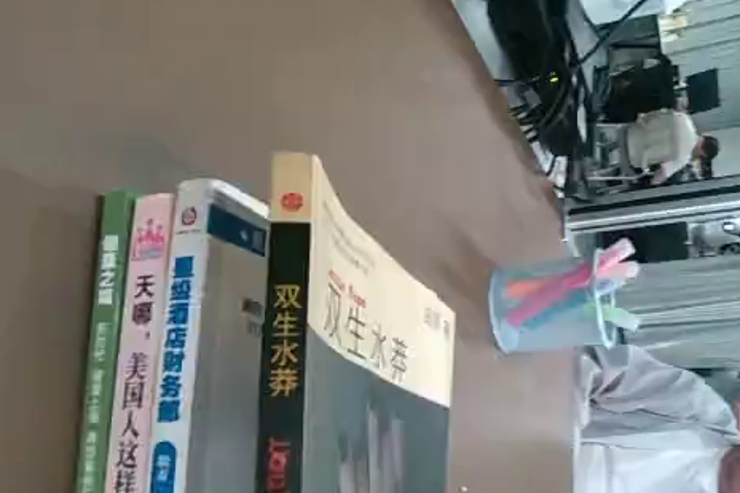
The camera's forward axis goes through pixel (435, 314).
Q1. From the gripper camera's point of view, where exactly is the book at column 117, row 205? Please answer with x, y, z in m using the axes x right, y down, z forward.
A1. [-0.104, -0.036, 0.200]

